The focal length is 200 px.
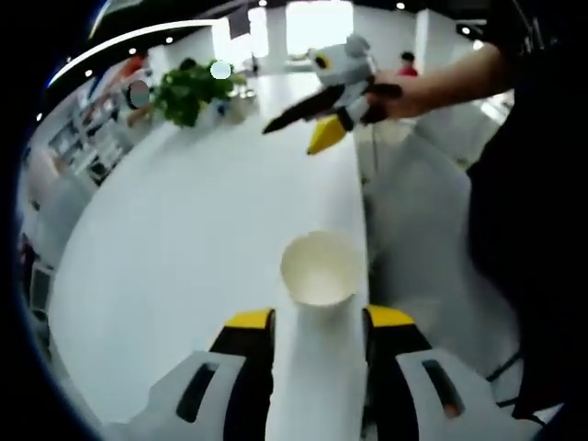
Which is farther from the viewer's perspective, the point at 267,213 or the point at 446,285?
the point at 267,213

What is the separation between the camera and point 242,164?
0.453 meters

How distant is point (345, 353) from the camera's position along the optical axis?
0.684 feet

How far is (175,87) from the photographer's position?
392 mm

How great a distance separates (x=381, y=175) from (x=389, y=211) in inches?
3.16

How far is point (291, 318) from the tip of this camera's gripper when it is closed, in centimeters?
13.8

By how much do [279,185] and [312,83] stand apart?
1107 millimetres

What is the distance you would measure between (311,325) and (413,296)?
13.7cm

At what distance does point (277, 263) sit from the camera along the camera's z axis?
0.951 feet

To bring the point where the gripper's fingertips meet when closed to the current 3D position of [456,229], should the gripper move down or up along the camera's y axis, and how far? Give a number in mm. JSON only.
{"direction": "up", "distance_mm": 47}

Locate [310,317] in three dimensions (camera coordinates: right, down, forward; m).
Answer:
(-0.006, 0.121, 0.240)

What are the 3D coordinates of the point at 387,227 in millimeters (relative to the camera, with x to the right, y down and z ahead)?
(117, 2, 301)

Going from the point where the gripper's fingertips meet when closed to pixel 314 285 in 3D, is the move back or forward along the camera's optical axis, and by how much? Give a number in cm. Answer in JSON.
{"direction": "forward", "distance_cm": 3.8}

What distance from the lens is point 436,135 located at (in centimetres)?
99.7

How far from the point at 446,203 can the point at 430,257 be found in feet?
0.240

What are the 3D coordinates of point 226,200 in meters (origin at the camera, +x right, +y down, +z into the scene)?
(-0.183, -0.053, 0.375)

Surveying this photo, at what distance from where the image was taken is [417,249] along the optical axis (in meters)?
0.235

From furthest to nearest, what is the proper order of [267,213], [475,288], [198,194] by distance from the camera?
[198,194] > [267,213] > [475,288]

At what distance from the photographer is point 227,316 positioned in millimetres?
236

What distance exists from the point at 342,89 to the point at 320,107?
0.045 metres

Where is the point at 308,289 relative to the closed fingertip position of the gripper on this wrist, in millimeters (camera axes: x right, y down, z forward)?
(-3, 3, 35)

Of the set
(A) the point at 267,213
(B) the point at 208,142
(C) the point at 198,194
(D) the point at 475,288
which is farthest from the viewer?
(B) the point at 208,142

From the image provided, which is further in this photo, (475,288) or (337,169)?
(337,169)

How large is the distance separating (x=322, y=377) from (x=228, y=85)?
81.3cm

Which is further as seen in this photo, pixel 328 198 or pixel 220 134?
pixel 220 134

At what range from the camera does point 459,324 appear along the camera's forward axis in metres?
0.140

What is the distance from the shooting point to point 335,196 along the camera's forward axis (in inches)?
14.72
